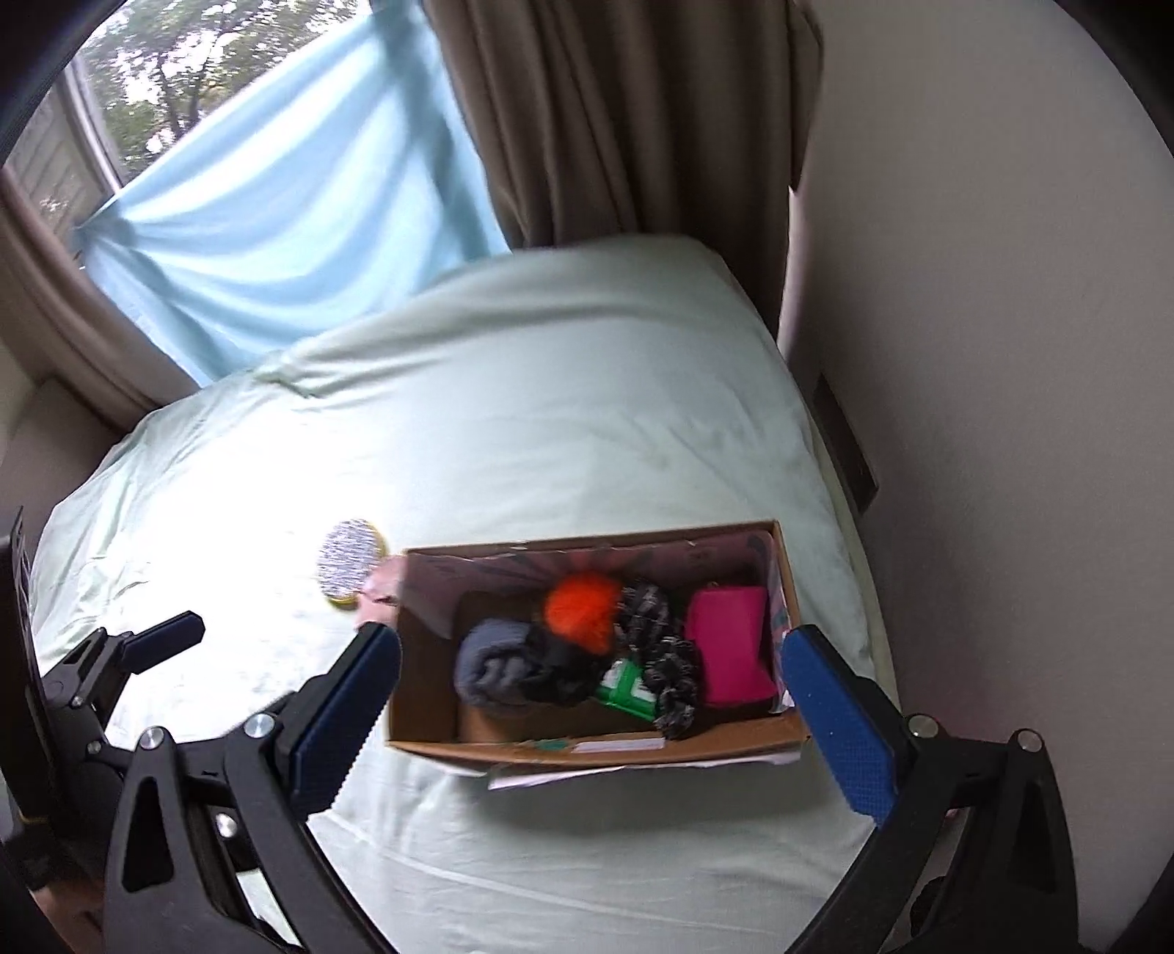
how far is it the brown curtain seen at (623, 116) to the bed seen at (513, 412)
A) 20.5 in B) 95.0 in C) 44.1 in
A
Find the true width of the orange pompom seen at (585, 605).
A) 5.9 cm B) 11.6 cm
A
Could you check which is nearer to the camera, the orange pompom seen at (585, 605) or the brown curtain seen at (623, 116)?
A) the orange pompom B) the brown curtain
A
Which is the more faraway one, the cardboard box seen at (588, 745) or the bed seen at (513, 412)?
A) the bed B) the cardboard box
A
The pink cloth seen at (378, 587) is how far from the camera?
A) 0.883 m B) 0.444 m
B
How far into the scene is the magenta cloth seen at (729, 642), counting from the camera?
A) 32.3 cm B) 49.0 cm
A
